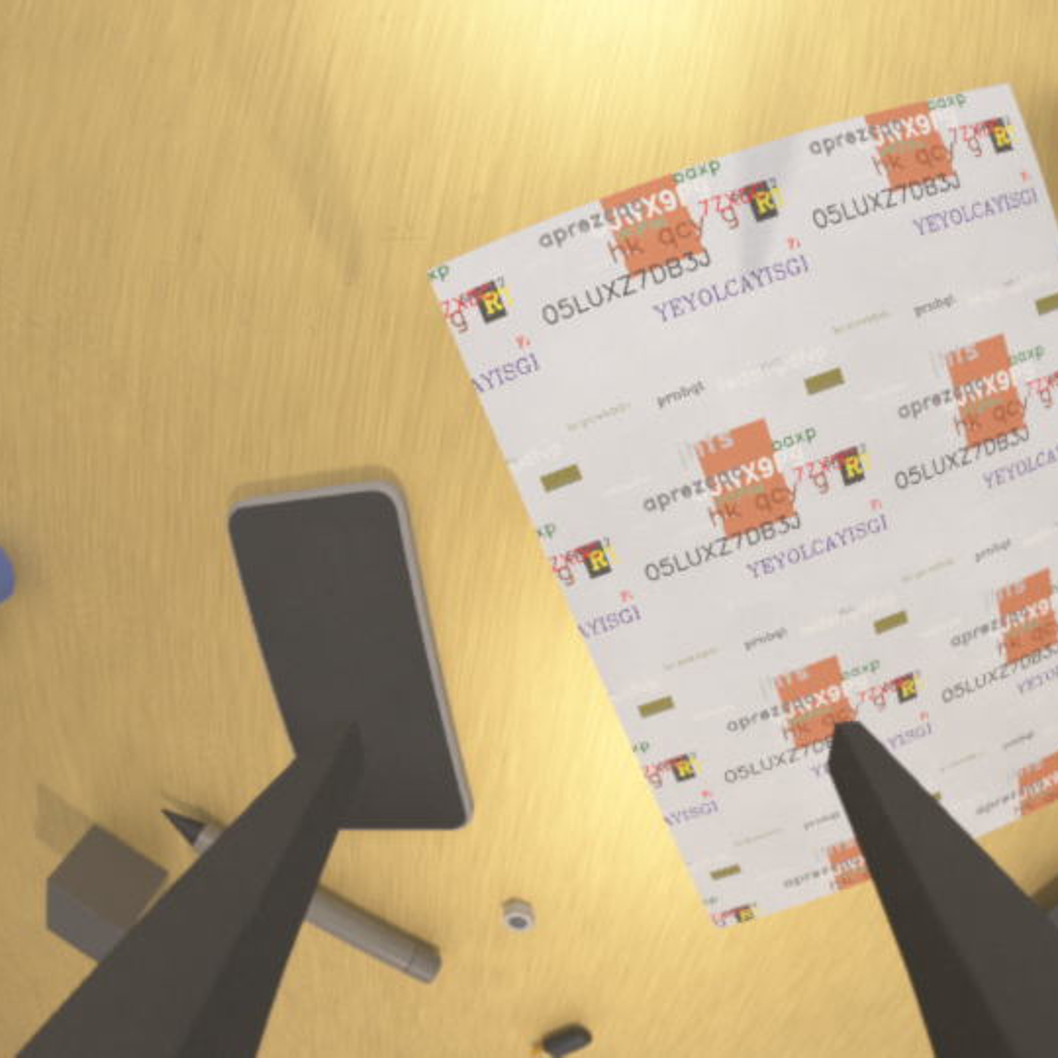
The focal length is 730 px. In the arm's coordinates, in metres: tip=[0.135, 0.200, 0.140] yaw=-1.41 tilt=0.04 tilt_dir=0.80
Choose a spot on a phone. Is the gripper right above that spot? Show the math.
Phone: pixel (353, 643)
Where the gripper would land: (604, 559)
Error right in the image: about -0.089 m
Error up in the image: about -0.030 m
Image right, in the arm's axes = (cos(yaw), sin(yaw)) = (cos(-1.41), sin(-1.41)) = (0.160, -0.987)
Image up, in the arm's axes = (-sin(yaw), cos(yaw)) = (0.987, 0.160)
Move = error right * image right + error up * image up = -0.089 * (0.160, -0.987) + (-0.030) * (0.987, 0.160) = (-0.044, 0.083) m
Target = tip + move = (0.135, 0.200) + (-0.044, 0.083) = (0.091, 0.283) m
Length of the move = sqrt((-0.044)^2 + 0.083^2) = 0.094 m
Lined up (within 0.02 m)? 0.094 >= 0.02, so no
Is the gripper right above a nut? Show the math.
Nut: pixel (514, 917)
Where the gripper would land: (604, 559)
Error right in the image: about -0.039 m
Error up in the image: about -0.172 m
Image right, in the arm's axes = (cos(yaw), sin(yaw)) = (cos(-1.41), sin(-1.41)) = (0.160, -0.987)
Image up, in the arm's axes = (-sin(yaw), cos(yaw)) = (0.987, 0.160)
Move = error right * image right + error up * image up = -0.039 * (0.160, -0.987) + (-0.172) * (0.987, 0.160) = (-0.176, 0.011) m
Target = tip + move = (0.135, 0.200) + (-0.176, 0.011) = (-0.041, 0.211) m
Length of the move = sqrt((-0.176)^2 + 0.011^2) = 0.176 m
Lined up (within 0.02 m)? 0.176 >= 0.02, so no
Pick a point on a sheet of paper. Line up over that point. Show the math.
Sheet of paper: pixel (817, 480)
Where the gripper would land: (604, 559)
Error right in the image: about 0.071 m
Error up in the image: about 0.029 m
Image right, in the arm's axes = (cos(yaw), sin(yaw)) = (cos(-1.41), sin(-1.41)) = (0.160, -0.987)
Image up, in the arm's axes = (-sin(yaw), cos(yaw)) = (0.987, 0.160)
Move = error right * image right + error up * image up = 0.071 * (0.160, -0.987) + 0.029 * (0.987, 0.160) = (0.040, -0.065) m
Target = tip + move = (0.135, 0.200) + (0.040, -0.065) = (0.175, 0.135) m
Length of the move = sqrt(0.040^2 + (-0.065)^2) = 0.076 m
Lined up to begin with (within 0.02 m)? 0.076 >= 0.02, so no
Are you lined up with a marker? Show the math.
Marker: pixel (336, 917)
Where the gripper would land: (604, 559)
Error right in the image: about -0.120 m
Error up in the image: about -0.172 m
Image right, in the arm's axes = (cos(yaw), sin(yaw)) = (cos(-1.41), sin(-1.41)) = (0.160, -0.987)
Image up, in the arm's axes = (-sin(yaw), cos(yaw)) = (0.987, 0.160)
Move = error right * image right + error up * image up = -0.120 * (0.160, -0.987) + (-0.172) * (0.987, 0.160) = (-0.189, 0.091) m
Target = tip + move = (0.135, 0.200) + (-0.189, 0.091) = (-0.054, 0.291) m
Length of the move = sqrt((-0.189)^2 + 0.091^2) = 0.210 m
Lined up (within 0.02 m)? 0.210 >= 0.02, so no
